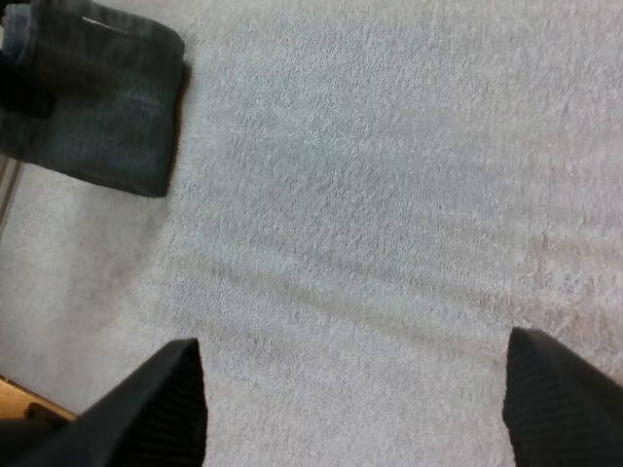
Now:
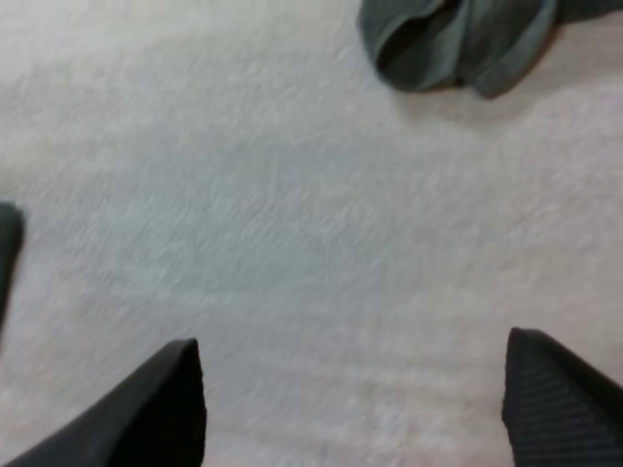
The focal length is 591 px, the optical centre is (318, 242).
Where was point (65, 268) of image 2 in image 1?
[214, 110]
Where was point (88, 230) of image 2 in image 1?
[235, 71]
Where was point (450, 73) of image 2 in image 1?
out of view
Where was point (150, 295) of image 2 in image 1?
[299, 139]
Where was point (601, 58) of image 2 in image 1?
out of view
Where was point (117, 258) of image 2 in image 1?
[265, 101]
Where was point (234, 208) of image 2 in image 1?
[390, 45]
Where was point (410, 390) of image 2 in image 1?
[589, 247]
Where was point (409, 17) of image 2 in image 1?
out of view
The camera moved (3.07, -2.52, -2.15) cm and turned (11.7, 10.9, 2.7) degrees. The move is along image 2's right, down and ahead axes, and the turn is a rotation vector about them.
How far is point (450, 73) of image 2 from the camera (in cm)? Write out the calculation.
Same point in image 1: out of view, so can't triangulate
Depth by eye ≈ 42.5 cm
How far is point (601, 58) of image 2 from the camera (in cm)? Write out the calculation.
Same point in image 1: out of view, so can't triangulate
Depth by eye ≈ 41.9 cm
